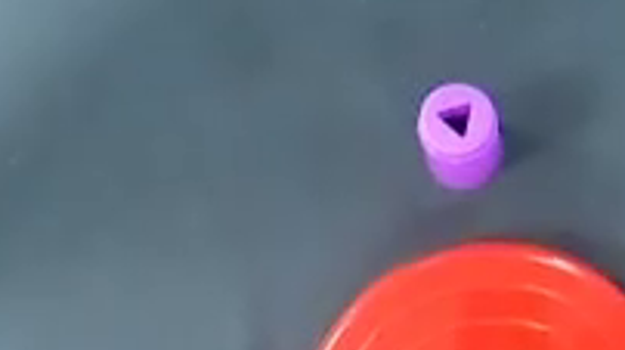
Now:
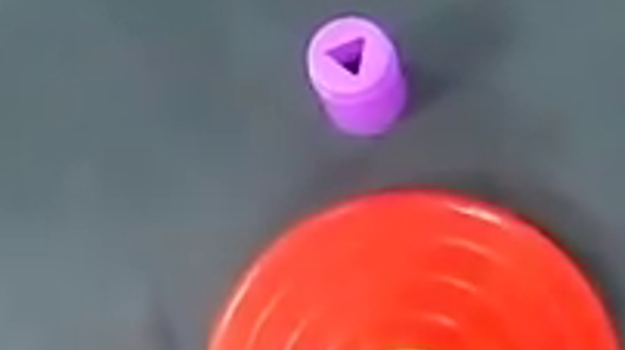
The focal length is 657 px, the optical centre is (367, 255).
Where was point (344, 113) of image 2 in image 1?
[447, 169]
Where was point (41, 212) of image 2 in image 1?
[148, 237]
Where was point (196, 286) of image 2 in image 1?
[296, 316]
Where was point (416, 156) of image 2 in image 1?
[506, 210]
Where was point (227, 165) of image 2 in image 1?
[330, 207]
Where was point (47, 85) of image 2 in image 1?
[158, 118]
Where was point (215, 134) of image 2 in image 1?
[320, 177]
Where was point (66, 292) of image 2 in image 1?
[170, 313]
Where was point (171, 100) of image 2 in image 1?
[279, 143]
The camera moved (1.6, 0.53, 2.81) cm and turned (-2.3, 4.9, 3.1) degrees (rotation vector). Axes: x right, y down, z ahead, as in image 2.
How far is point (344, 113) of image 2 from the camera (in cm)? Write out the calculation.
Same point in image 1: (447, 169)
Lens distortion: small
Corrected for the turn = (447, 169) rotated by (2.3, -4.9, -3.1) degrees = (385, 140)
Shift in x = 385 − 344 = 41 px
Pixels from centre = 385 − 367 = 18 px
Depth = (focal length × move right − pixels from centre × move ahead) / shift = (657 × 1.6 − 18 × 2.81) / 41 = (1051.2 − 50.58) / 41 = 1000.62 / 41 = 24.4 cm
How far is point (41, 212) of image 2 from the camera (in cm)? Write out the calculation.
Same point in image 1: (148, 237)
Lens distortion: too large to triangulate
Estimated depth ≈ 29.4 cm
